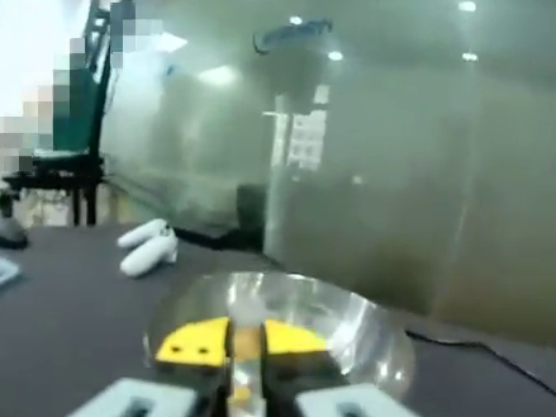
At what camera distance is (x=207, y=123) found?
766 mm

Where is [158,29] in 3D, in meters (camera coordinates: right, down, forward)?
(-0.551, -0.866, 0.980)

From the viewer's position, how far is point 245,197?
0.689m

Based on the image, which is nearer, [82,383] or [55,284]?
[82,383]

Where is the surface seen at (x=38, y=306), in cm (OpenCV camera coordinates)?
(-29.8, 13.2, 21.9)

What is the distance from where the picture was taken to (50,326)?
19.9cm

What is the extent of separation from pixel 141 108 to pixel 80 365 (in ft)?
4.061

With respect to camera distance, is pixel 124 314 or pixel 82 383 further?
pixel 124 314

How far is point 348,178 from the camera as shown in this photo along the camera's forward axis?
501mm

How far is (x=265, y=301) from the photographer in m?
0.251

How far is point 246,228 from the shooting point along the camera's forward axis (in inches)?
27.29

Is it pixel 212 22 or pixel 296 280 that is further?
pixel 212 22

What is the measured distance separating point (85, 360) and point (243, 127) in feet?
2.033

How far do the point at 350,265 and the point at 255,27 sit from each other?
0.646 metres

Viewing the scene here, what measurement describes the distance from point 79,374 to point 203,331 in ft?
0.642

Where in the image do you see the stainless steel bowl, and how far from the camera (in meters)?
[367, 335], 0.207 meters

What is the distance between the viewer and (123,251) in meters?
0.458

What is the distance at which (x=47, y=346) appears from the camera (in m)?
0.170
